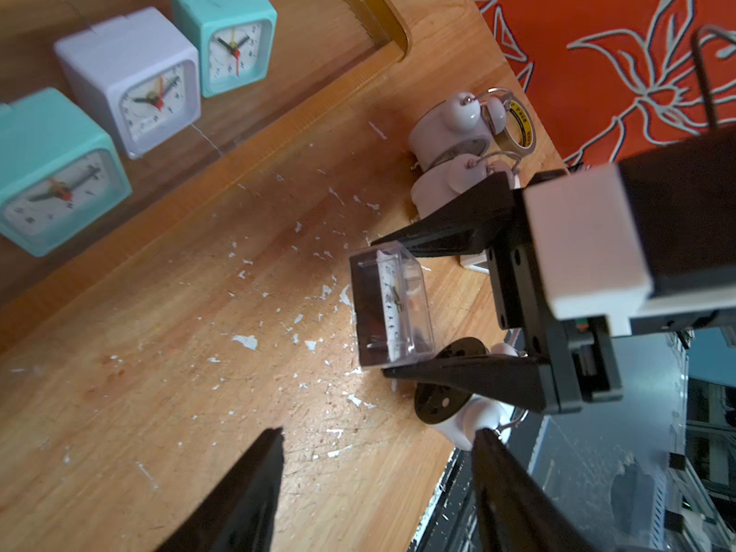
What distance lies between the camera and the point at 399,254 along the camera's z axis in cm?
17.0

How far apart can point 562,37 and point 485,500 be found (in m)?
0.742

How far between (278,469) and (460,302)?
32.4 cm

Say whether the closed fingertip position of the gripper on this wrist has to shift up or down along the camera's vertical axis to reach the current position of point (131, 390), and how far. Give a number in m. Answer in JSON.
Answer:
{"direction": "down", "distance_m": 0.020}

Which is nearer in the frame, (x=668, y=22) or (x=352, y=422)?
(x=352, y=422)

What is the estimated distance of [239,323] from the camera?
0.243 metres

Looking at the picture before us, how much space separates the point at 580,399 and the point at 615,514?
52.8 centimetres

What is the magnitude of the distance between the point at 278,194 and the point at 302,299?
9.1 cm

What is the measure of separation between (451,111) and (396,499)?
34.4 centimetres

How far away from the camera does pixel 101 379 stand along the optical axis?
0.643 feet

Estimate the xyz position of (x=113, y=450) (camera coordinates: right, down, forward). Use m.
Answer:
(-0.155, 0.099, 0.194)

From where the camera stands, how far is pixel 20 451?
0.574ft

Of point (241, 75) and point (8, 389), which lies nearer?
point (8, 389)

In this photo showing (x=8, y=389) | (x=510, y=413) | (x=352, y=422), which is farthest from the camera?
(x=352, y=422)

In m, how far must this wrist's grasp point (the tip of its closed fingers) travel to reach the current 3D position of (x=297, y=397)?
0.176

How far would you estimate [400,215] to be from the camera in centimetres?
35.0

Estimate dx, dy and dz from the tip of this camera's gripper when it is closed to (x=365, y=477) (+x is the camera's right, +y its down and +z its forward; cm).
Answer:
(-0.4, 11.7, 17.9)

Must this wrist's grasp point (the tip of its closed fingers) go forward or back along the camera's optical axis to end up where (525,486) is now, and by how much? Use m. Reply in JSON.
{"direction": "back", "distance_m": 0.021}

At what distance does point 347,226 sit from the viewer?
1.017ft

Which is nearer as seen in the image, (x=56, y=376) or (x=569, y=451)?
(x=56, y=376)

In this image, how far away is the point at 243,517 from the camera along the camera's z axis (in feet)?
0.211

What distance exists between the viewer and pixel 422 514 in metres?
0.298

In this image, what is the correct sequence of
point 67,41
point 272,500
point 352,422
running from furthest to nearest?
point 352,422, point 67,41, point 272,500

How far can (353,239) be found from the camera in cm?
31.0

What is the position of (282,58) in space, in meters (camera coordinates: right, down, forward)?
(-0.084, -0.200, 0.299)

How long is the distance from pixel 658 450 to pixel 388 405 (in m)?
0.643

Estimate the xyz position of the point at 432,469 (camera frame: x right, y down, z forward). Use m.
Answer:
(0.065, 0.181, 0.313)
